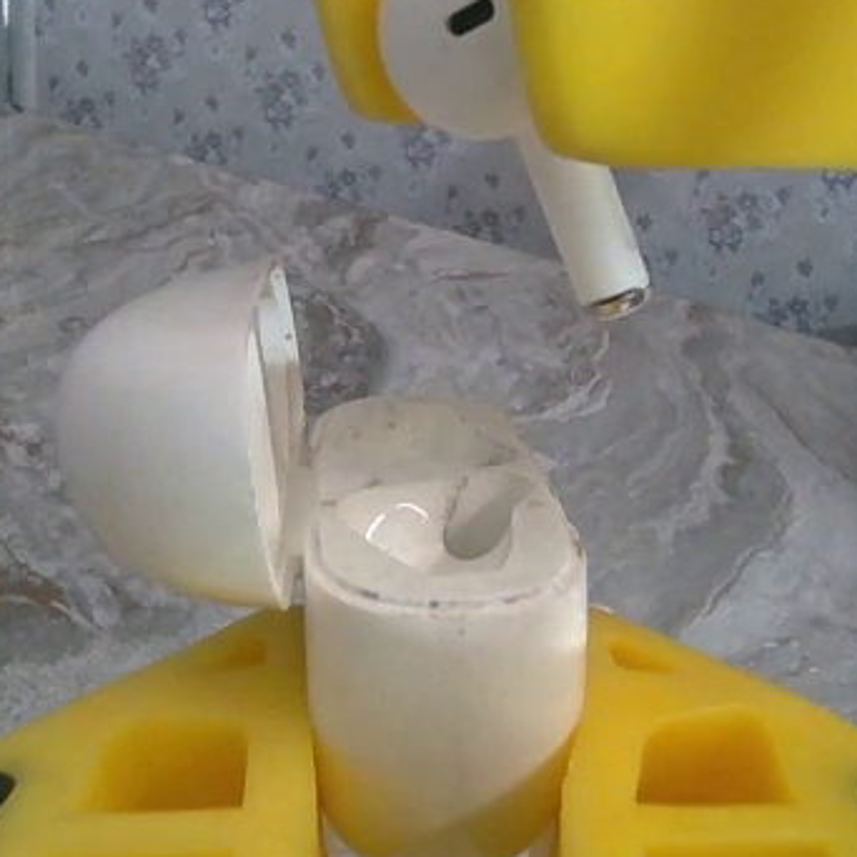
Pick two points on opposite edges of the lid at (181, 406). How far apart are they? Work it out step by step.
Actual span ≈ 2.3 cm
Endpoints: (181, 279), (181, 590)
Span in pixels = 590 - 279 = 311 px
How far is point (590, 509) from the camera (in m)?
0.438
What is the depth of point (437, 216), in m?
0.759
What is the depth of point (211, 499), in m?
0.062
